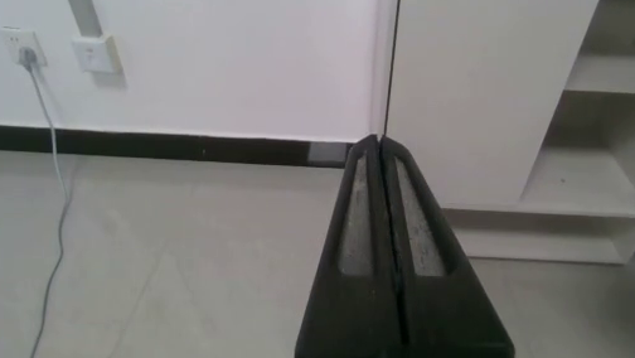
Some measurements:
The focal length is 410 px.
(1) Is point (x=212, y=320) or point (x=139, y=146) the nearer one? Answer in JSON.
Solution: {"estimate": "point (x=212, y=320)"}
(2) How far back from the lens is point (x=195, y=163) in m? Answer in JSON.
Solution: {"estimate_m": 0.971}
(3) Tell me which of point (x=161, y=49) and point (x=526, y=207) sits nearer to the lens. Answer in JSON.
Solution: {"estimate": "point (x=526, y=207)"}
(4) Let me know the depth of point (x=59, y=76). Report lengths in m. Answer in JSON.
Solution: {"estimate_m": 0.893}
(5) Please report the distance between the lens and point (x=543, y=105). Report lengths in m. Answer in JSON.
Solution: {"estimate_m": 0.559}
